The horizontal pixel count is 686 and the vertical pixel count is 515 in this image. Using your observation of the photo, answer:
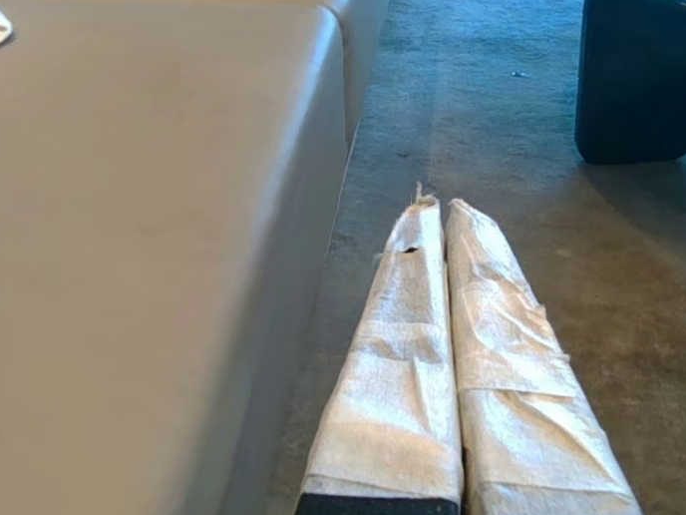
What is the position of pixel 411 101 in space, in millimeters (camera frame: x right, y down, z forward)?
(153, -351, 1448)

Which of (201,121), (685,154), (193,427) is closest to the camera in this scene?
(193,427)

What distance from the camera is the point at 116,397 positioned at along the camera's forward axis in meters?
0.385

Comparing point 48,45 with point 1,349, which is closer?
point 1,349

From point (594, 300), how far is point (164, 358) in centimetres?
78.0

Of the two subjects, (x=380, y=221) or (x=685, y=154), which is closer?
(x=380, y=221)

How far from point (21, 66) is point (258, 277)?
1.315ft

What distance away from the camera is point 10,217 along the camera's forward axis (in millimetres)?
503

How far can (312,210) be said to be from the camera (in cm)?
69.9

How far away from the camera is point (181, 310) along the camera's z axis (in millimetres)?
433

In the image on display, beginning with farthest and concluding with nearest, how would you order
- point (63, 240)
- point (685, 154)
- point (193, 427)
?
point (685, 154), point (63, 240), point (193, 427)

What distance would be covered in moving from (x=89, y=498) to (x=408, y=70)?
137.7cm

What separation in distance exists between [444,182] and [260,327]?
2.655 feet

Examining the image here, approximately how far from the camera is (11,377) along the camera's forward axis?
394mm

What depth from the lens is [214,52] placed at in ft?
2.318

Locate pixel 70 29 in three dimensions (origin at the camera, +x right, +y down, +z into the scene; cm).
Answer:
(-31.5, -26.3, 75.8)

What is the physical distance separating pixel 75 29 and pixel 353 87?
14.26 inches

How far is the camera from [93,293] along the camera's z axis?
0.443m

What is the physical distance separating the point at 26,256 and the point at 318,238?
13.34 inches

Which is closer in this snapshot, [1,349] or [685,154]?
[1,349]

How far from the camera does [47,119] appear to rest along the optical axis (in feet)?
1.976

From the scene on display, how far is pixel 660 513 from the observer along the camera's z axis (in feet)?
2.459

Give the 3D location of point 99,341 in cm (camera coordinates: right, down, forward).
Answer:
(-15.4, 5.3, 41.4)
